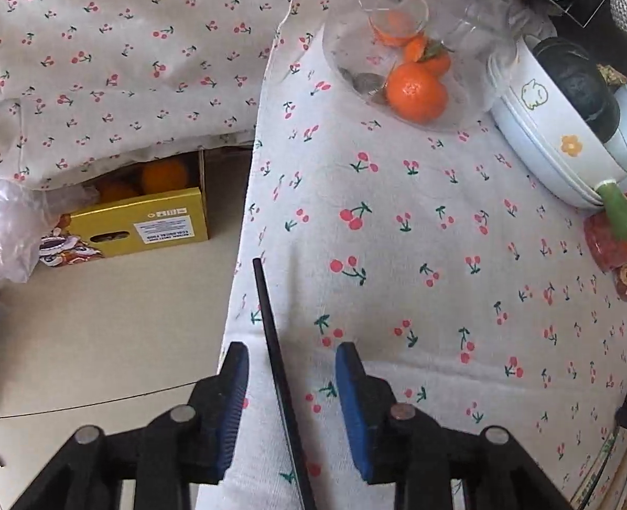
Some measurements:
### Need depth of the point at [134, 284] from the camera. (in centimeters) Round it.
41

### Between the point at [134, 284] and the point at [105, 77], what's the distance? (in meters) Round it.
0.29

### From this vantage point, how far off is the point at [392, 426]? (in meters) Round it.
0.07

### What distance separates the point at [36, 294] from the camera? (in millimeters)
360

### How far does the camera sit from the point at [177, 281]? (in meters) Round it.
0.43

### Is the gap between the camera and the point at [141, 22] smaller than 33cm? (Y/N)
Y

